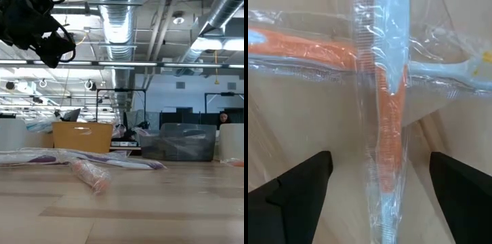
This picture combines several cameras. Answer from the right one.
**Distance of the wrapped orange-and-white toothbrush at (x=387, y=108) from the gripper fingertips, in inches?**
About 1.3 inches

